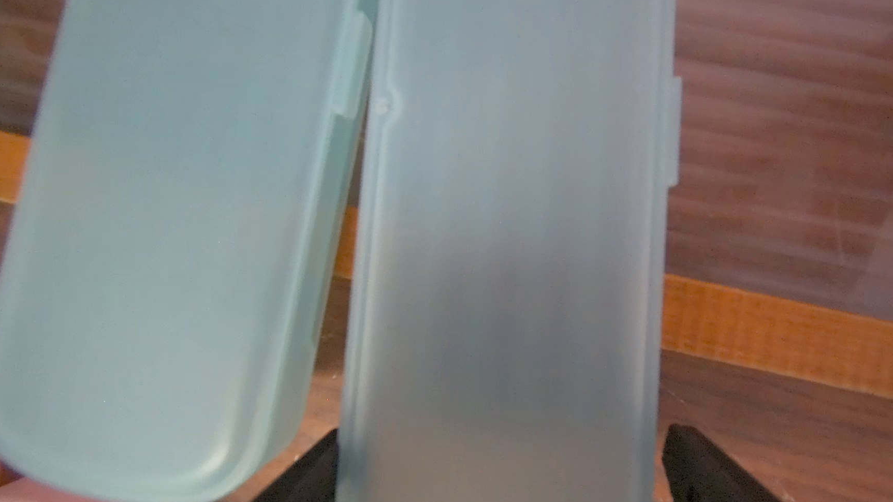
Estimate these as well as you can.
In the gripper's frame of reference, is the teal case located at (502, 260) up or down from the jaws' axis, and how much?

4.8 centimeters up

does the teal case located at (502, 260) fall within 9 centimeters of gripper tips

Yes

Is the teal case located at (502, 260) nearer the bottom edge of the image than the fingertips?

No

